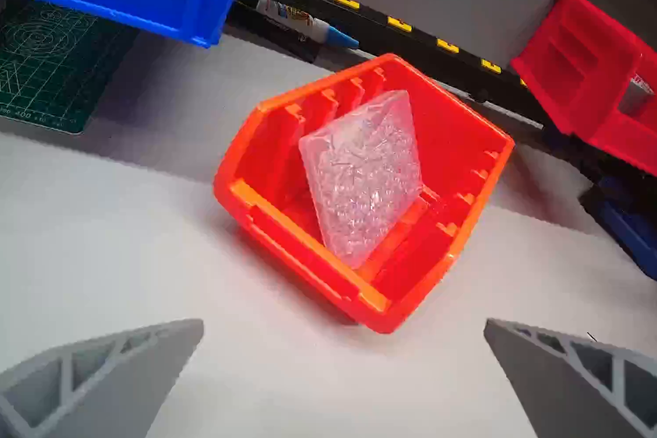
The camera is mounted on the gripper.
### What does the orange-red ribbed bin measure across, in cm?
10.4 centimetres

### Work out how far the orange-red ribbed bin is from the camera's viewpoint. I need it in cm.
23.0 centimetres

